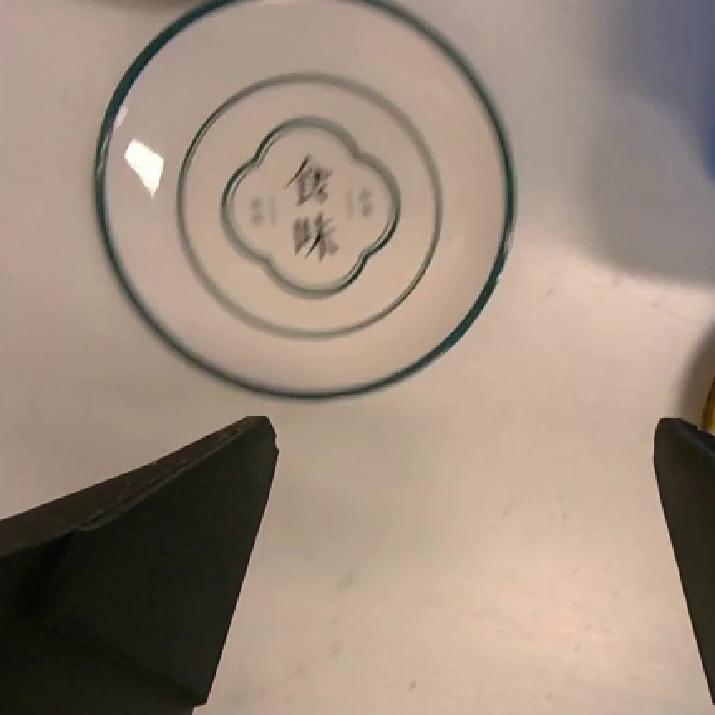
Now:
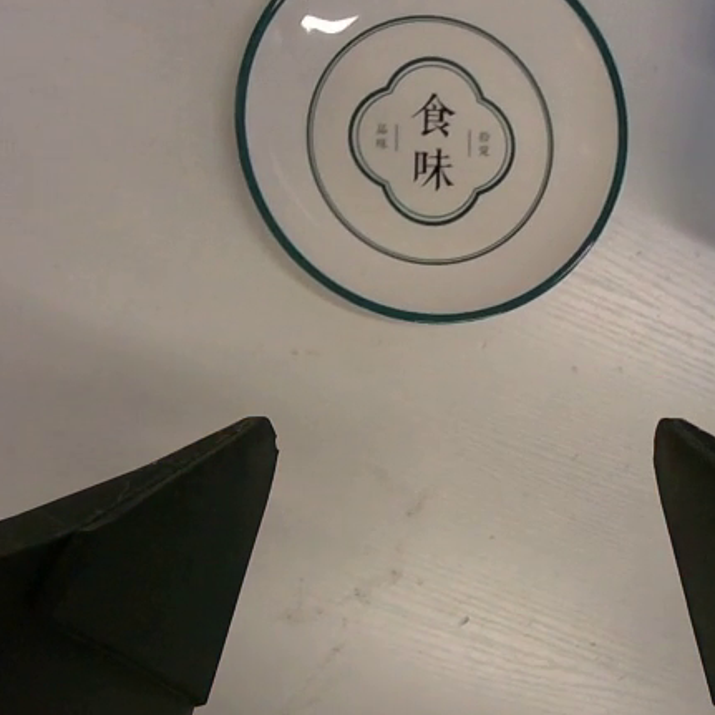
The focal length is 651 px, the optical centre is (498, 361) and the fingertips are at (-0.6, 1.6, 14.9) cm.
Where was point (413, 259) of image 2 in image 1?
[308, 335]
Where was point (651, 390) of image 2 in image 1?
[581, 433]
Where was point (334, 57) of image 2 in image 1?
[196, 135]
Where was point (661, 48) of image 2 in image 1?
[549, 69]
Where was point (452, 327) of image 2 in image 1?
[357, 400]
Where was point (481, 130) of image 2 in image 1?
[361, 188]
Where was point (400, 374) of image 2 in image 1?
[312, 453]
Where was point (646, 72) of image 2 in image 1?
[536, 97]
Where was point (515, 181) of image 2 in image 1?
[403, 237]
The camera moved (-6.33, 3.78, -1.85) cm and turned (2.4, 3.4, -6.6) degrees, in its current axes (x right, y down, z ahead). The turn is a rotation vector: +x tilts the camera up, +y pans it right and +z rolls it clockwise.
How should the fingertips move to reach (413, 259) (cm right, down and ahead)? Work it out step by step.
Same point in image 1: (308, 335)
Lens distortion: small
Corrected for the turn = (308, 335) rotated by (-2.4, -3.4, 6.6) degrees = (268, 338)
Parallax in x = 268 − 413 = -145 px
Pixels from centre = 268 − 498 = -230 px
Depth = (focal length × move right − pixels from centre × move ahead) / parallax = (651 × (-6.33) − (-230) × (-1.85)) / (-145) = (-4120.83 − 425.5) / (-145) = -4546.33 / (-145) = 31.4 cm
Right of the camera = (x − centre x) × depth / focal length = (413 − 498) × 31.4 / 651 = -4.1 cm
Down from the camera = (y − centre y) × depth / focal length = (259 − 361) × 31.4 / 651 = -4.9 cm
From the fingertips = (right, down, depth) − fingertips = (-4.1, -4.9, 31.4) − (-0.6, 1.6, 14.9) = (-3.5, -6.5, 16.5) cm
Between the fingers? no
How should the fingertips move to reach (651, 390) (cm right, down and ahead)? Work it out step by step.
Same point in image 1: (581, 433)
Lens distortion: small
Corrected for the turn = (581, 433) rotated by (-2.4, -3.4, 6.6) degrees = (532, 467)
Parallax in x = 532 − 651 = -119 px
Pixels from centre = 532 − 498 = 34 px
Depth = (focal length × move right − pixels from centre × move ahead) / parallax = (651 × (-6.33) − 34 × (-1.85)) / (-119) = (-4120.83 − (-62.9)) / (-119) = -4057.93 / (-119) = 34.1 cm
Right of the camera = (x − centre x) × depth / focal length = (651 − 498) × 34.1 / 651 = 8.0 cm
Down from the camera = (y − centre y) × depth / focal length = (390 − 361) × 34.1 / 651 = 1.5 cm
From the fingertips = (right, down, depth) − fingertips = (8.0, 1.5, 34.1) − (-0.6, 1.6, 14.9) = (8.6, -0.1, 19.2) cm
Between the fingers? no
